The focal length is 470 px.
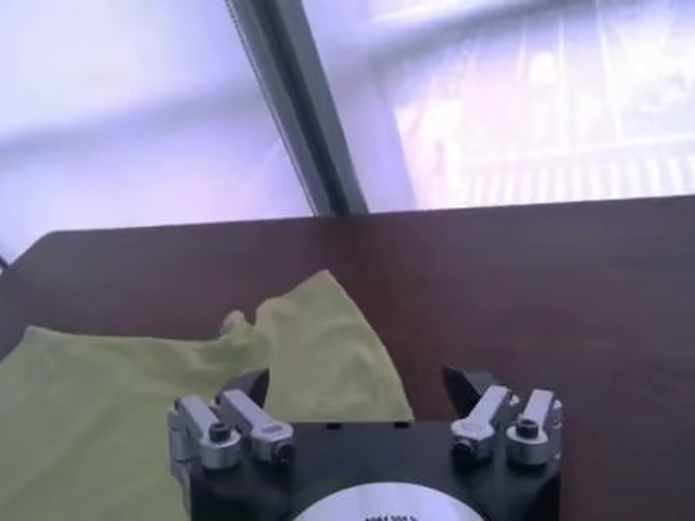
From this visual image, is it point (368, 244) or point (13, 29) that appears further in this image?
point (13, 29)

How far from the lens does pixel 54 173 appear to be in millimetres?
944

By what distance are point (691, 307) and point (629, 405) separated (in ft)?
0.359

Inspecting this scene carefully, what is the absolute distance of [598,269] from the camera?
0.429m

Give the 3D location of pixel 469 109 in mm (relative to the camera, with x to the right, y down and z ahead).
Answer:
(169, -210, 658)

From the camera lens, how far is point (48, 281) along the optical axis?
2.372ft

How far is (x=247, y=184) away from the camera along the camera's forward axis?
83.7 centimetres

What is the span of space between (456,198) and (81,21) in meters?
0.644

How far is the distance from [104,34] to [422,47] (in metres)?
0.488

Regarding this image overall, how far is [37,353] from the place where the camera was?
57.6cm

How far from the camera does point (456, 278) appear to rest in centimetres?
47.2

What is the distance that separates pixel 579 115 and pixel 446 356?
413 millimetres

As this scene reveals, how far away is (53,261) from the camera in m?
0.774

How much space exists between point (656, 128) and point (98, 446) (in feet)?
2.419

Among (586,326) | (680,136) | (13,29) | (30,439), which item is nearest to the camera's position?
(586,326)

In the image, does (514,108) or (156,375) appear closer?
(156,375)

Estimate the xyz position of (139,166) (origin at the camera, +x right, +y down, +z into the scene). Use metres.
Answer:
(-0.396, -0.178, 0.876)

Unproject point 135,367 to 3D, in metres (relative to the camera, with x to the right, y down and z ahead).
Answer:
(-0.233, 0.117, 0.502)

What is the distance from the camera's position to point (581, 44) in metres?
0.568

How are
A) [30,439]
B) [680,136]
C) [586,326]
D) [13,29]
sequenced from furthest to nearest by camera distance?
[13,29], [680,136], [30,439], [586,326]

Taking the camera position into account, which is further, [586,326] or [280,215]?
[280,215]

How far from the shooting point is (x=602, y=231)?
467 mm

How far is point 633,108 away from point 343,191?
41.7 centimetres
